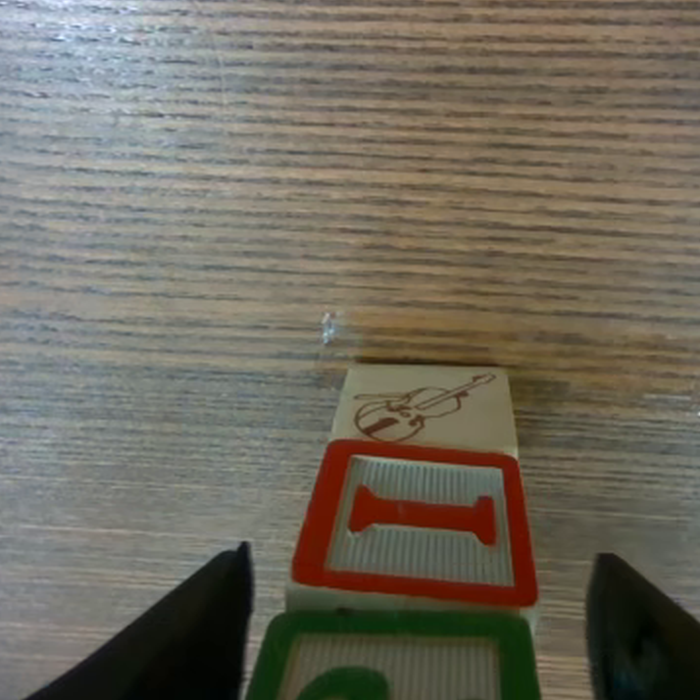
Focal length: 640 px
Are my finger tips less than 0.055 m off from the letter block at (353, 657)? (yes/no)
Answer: yes
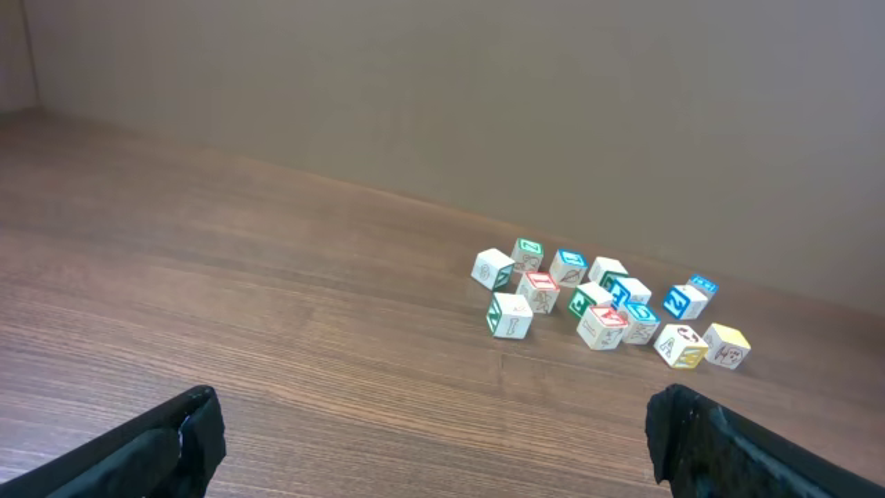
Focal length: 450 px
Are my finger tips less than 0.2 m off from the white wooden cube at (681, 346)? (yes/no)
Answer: no
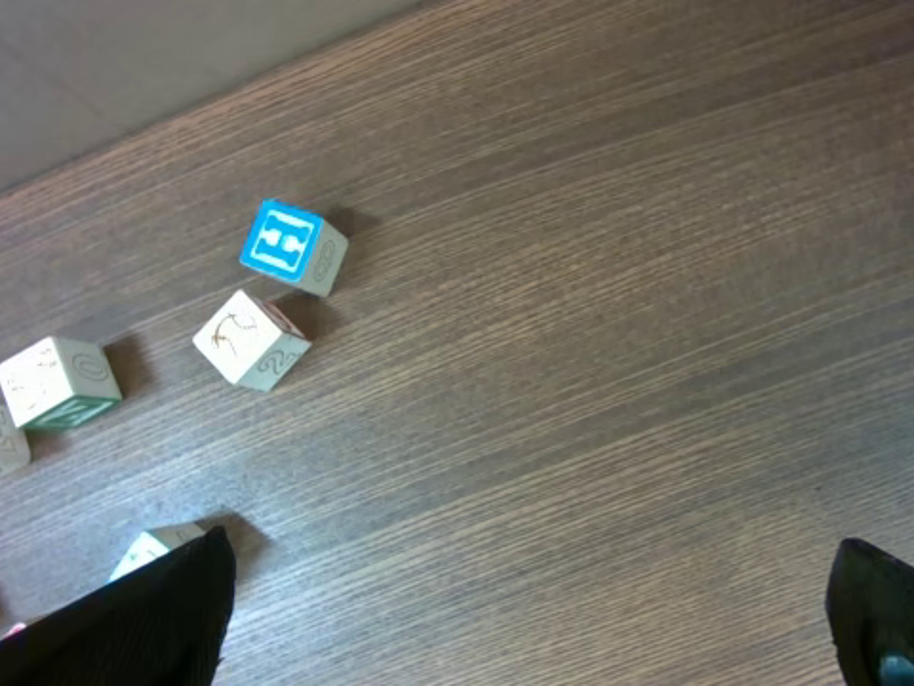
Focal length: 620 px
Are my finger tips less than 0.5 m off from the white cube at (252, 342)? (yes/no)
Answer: yes
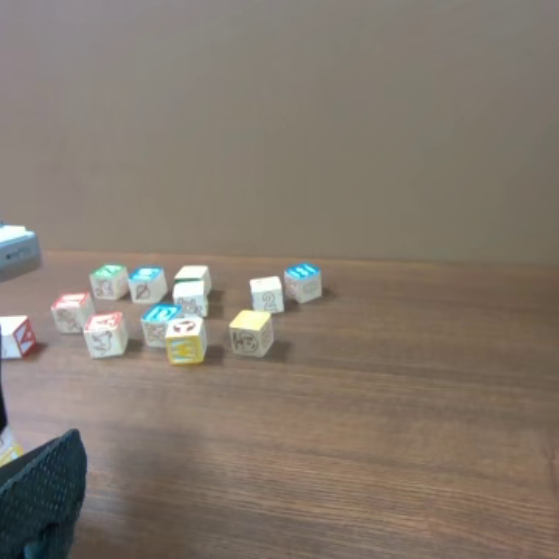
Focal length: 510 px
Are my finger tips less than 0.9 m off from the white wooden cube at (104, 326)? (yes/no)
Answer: yes
